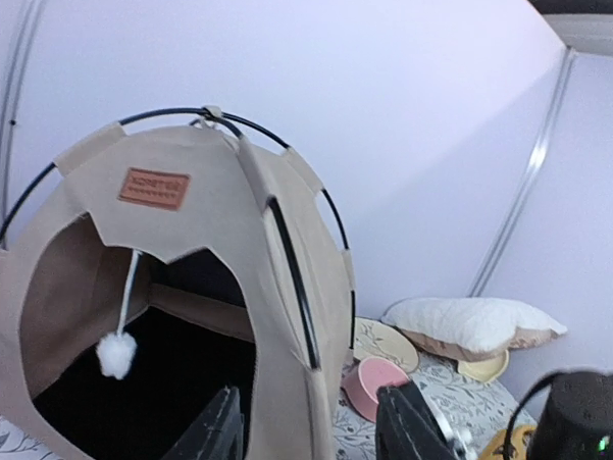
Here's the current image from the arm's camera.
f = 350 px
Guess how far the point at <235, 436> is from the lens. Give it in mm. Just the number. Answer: 86
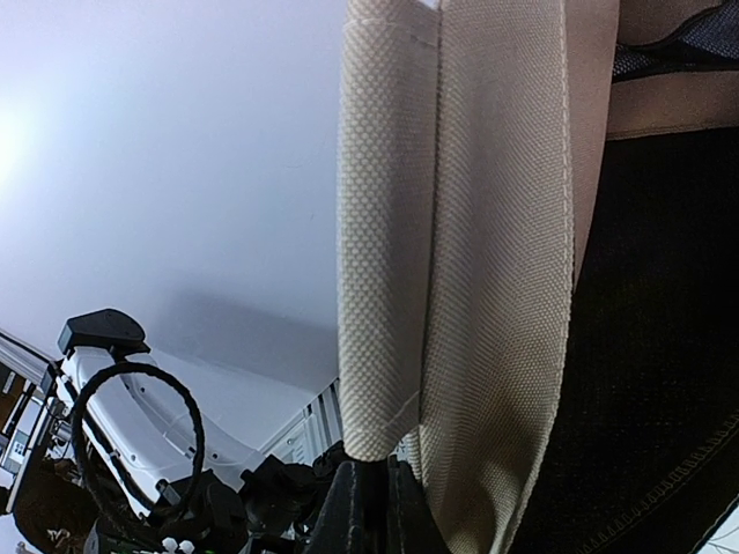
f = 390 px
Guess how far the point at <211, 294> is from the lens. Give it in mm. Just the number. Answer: 526
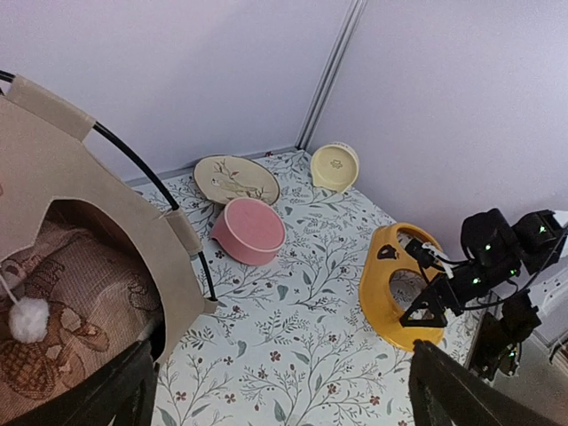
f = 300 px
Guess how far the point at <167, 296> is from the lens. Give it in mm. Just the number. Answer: 299
